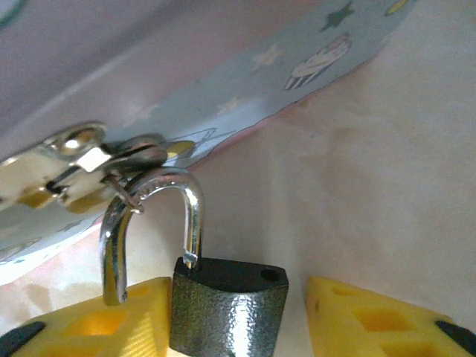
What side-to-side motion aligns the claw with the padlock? Left: 0.004 m
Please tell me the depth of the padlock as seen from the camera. About 0.077 m
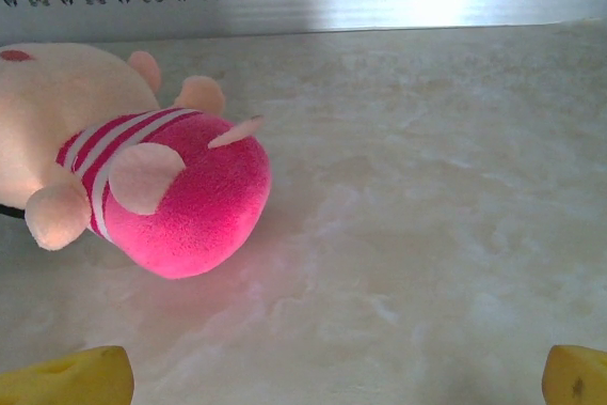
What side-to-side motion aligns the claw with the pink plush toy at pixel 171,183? Left: 0.069 m
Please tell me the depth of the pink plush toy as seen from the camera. About 0.175 m
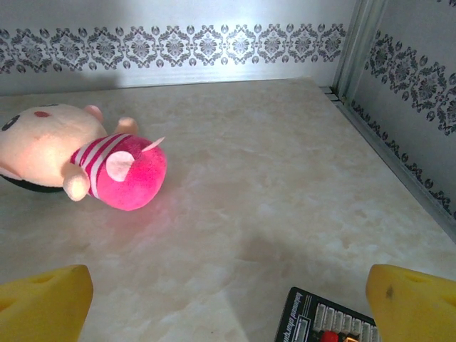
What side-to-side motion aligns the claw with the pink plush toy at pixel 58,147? Left: 0.168 m
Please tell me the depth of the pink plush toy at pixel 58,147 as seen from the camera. About 0.275 m
